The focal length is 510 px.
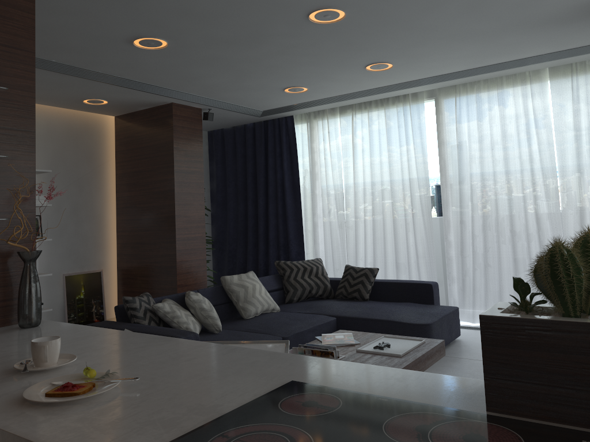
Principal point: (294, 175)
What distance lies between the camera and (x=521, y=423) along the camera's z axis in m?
1.01

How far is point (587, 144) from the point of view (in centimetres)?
482

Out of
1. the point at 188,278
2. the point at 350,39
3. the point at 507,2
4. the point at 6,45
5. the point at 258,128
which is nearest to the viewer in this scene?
the point at 6,45

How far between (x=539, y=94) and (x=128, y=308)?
4270mm

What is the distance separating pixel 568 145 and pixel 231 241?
14.5ft

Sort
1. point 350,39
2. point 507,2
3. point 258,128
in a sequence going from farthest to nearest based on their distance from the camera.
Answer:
1. point 258,128
2. point 350,39
3. point 507,2

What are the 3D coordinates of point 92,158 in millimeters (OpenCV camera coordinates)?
(-2429, -205, 6105)

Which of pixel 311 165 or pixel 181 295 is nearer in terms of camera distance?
pixel 181 295

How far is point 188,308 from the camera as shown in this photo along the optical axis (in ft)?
14.2

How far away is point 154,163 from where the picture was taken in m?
5.81

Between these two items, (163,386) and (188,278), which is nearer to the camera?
(163,386)

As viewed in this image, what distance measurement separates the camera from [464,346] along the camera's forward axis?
177 inches

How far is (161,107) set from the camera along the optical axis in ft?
19.0

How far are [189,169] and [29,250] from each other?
338 centimetres

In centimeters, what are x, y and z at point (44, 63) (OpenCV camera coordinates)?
(-204, -91, 415)

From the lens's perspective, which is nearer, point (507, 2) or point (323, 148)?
point (507, 2)

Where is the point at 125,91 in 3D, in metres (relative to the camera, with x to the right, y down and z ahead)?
(-1.71, -0.85, 5.15)

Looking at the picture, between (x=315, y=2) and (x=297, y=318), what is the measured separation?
2673mm

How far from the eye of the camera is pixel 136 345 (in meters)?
1.84

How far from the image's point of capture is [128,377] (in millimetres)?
1459

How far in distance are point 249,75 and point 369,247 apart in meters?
2.62

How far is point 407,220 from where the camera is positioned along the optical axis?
5837mm

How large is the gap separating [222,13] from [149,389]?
8.43 feet
